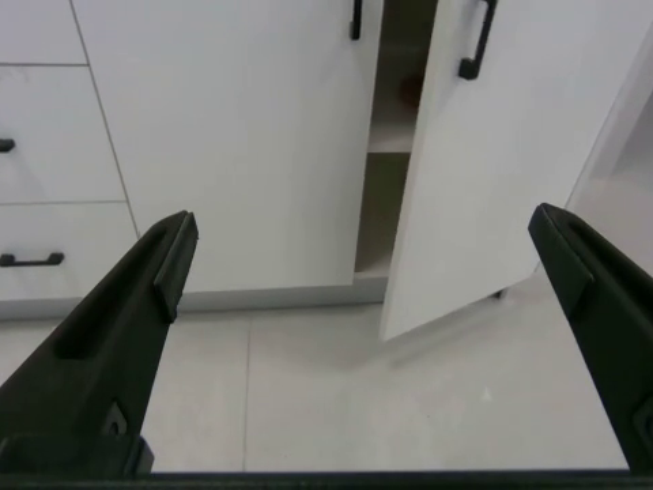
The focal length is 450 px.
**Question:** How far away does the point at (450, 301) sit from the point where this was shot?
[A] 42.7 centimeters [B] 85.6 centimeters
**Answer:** [B]

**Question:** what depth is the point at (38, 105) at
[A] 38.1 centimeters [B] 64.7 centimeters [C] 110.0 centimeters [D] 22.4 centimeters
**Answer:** [B]

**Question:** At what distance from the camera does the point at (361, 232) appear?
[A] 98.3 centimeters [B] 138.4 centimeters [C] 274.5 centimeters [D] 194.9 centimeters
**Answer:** [A]

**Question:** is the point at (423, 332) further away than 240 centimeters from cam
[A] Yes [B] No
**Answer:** [B]

